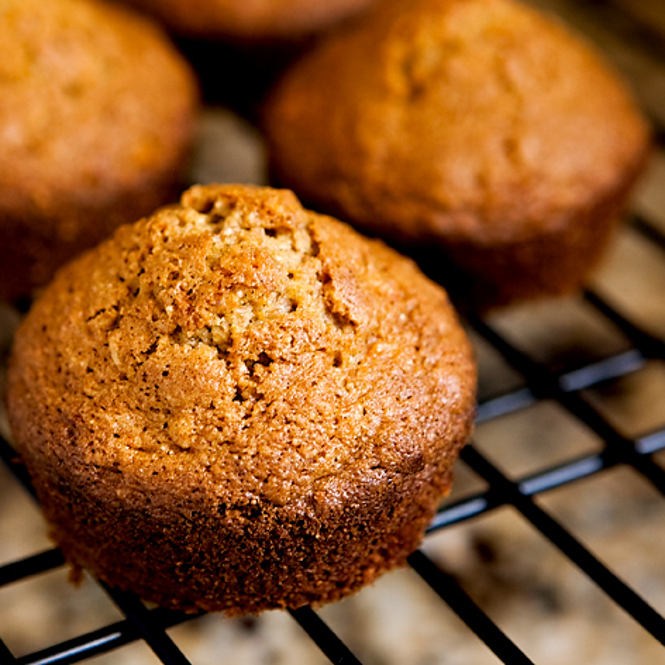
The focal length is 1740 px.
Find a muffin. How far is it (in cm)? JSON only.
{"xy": [238, 406], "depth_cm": 25.9}
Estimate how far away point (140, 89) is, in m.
0.34
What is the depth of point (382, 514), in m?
0.27
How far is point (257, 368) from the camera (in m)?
0.26
